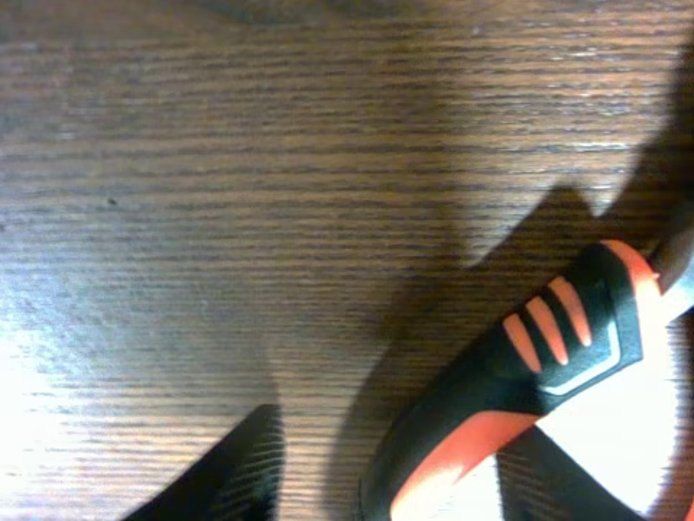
(1) Work out how far the surface at (544, 47) is from the camera's viewpoint. Measure in inches. Answer in JSON.
Solution: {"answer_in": 2.8}
(2) Checking: how far is the surface at (32, 246) from my camera right now? Measure in inches. Answer in JSON.
Solution: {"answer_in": 3.7}
(3) I'd like the distance from the camera to the surface at (680, 303). Measure in inches. Answer in JSON.
Solution: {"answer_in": 2.7}
(4) Work out whether the surface at (58, 246) or the surface at (178, 494) is the more distant one. Answer in JSON.
Solution: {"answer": "surface at (58, 246)"}
(5) Please give distance of the surface at (194, 68) from the surface at (32, 246). Measure in inches. Answer in JSON.
Solution: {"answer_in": 1.9}
(6) How far does the surface at (194, 68) lie from the point of view of this shot? Measure in inches. Answer in JSON.
Solution: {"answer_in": 3.1}
